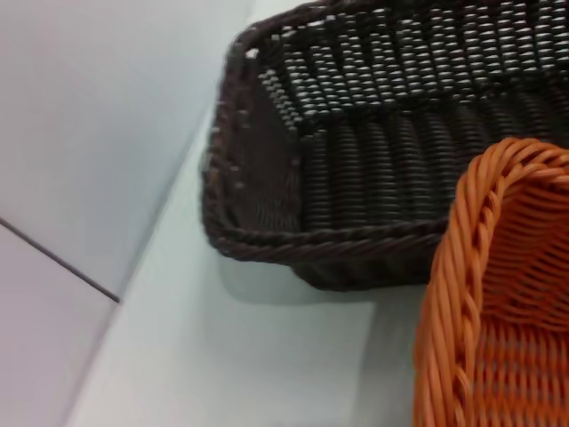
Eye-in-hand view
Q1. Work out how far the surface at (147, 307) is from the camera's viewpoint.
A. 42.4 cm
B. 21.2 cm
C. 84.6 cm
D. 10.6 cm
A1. A

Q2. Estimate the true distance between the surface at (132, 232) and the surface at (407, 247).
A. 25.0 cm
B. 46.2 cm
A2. A

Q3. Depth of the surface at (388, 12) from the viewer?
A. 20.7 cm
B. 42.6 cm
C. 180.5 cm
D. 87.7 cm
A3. B

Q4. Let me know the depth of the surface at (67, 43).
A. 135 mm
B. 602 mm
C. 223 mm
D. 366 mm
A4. D

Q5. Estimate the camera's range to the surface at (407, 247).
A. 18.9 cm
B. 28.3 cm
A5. B

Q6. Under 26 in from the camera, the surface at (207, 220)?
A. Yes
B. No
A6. A

